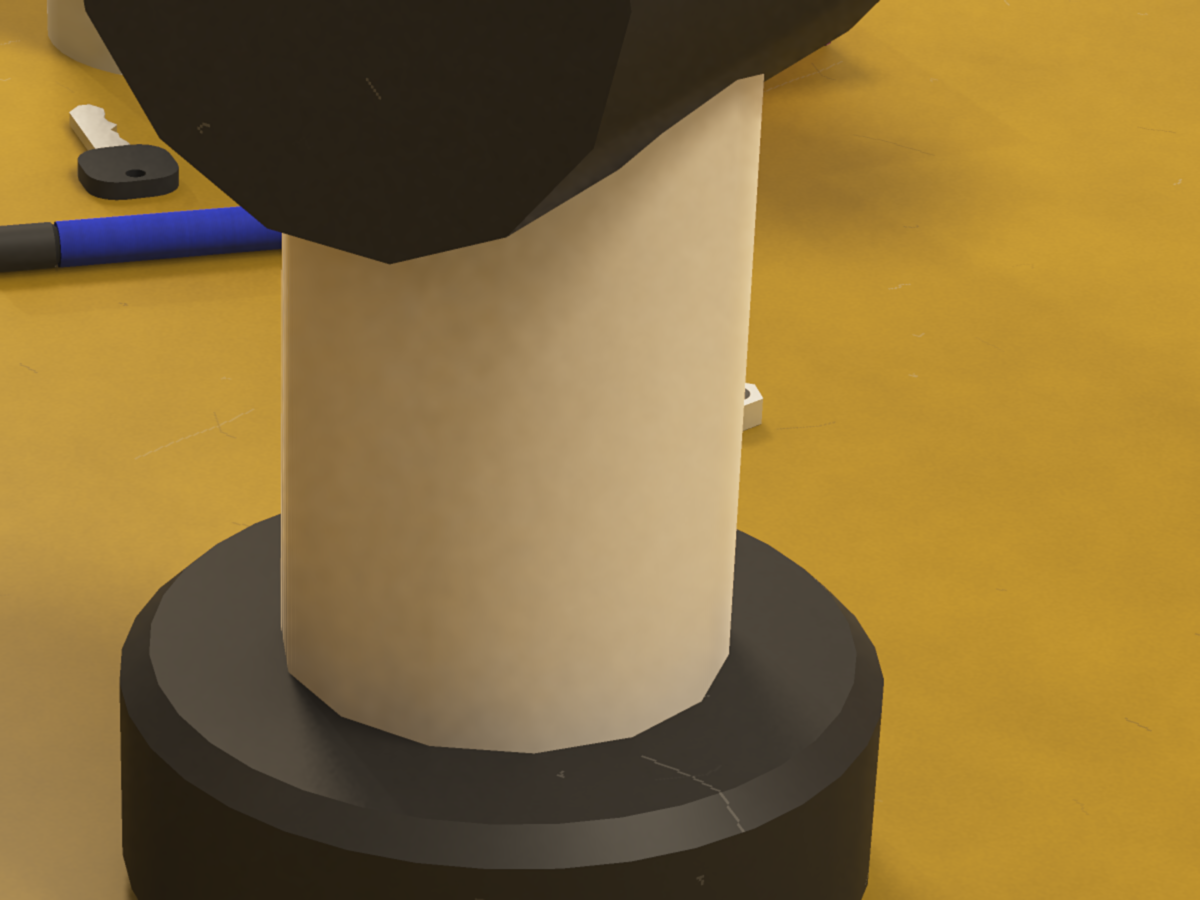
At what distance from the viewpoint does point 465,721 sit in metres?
0.503

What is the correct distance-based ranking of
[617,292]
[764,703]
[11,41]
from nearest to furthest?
[617,292]
[764,703]
[11,41]

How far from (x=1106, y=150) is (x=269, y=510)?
0.232 m

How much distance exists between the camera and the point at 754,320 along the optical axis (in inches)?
28.10

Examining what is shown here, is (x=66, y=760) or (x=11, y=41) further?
(x=11, y=41)

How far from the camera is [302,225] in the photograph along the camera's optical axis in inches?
18.40

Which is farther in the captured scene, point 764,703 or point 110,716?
point 110,716

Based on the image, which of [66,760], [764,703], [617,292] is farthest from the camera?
[66,760]

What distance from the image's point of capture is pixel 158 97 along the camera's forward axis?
0.472m

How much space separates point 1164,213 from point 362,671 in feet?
1.000

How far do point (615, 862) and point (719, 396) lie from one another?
60mm

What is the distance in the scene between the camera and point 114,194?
752mm

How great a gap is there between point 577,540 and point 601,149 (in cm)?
6.5

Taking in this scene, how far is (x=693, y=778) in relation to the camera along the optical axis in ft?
1.643

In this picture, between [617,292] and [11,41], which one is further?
[11,41]

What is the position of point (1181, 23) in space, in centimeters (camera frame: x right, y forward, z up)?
(12.8, 86.5, 9.4)

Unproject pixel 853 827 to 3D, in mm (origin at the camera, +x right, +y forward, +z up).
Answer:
(33, 520, -50)

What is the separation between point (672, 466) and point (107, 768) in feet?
0.373

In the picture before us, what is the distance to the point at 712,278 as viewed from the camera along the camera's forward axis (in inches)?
19.27

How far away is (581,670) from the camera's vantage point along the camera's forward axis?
502 millimetres

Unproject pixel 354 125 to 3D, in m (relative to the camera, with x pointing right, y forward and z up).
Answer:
(-0.029, 0.458, 0.038)

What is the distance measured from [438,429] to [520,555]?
0.065 ft

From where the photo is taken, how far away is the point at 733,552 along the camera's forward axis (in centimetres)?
52.2
